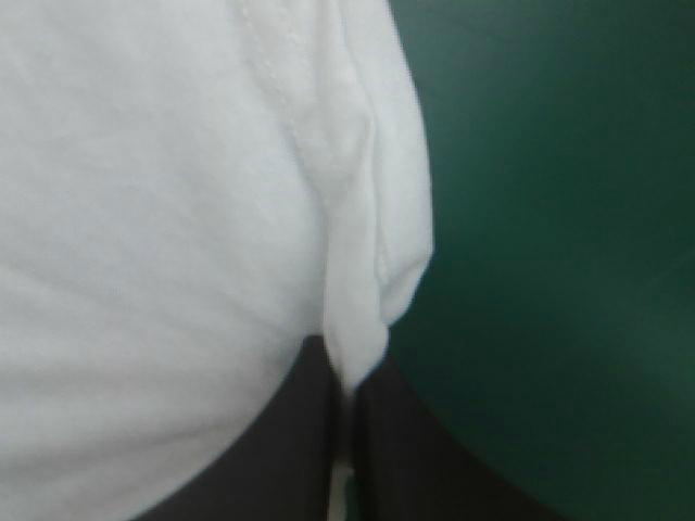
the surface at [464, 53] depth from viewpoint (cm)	10.8
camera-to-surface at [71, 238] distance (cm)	12.1
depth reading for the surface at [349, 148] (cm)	11.4
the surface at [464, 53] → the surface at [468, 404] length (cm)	8.1
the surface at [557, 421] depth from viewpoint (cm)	13.2
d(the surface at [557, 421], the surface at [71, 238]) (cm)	12.2
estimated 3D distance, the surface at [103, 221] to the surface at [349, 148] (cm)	5.7
